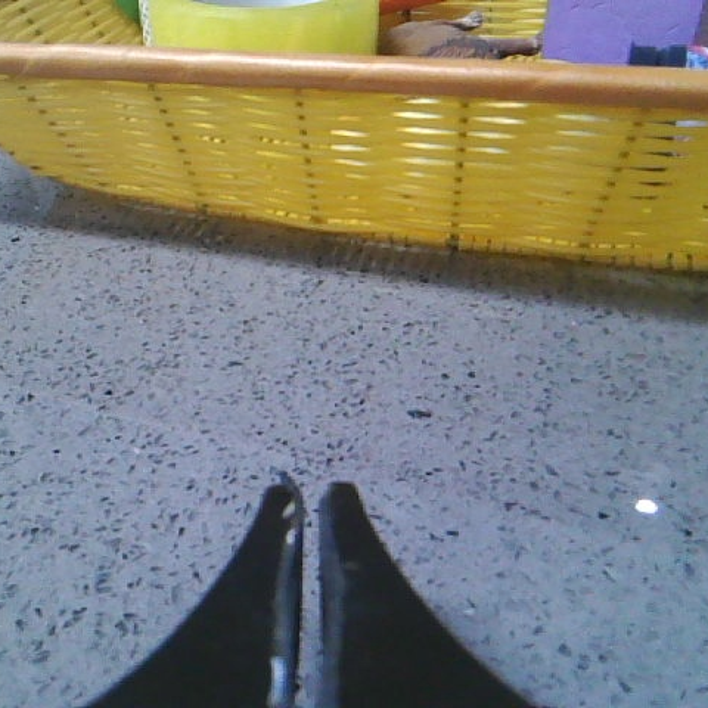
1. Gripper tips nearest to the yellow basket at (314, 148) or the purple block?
yellow basket
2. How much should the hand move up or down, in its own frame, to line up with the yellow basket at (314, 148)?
48 mm up
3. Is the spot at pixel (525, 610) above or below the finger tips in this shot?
below
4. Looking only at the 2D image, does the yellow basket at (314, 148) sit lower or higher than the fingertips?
higher
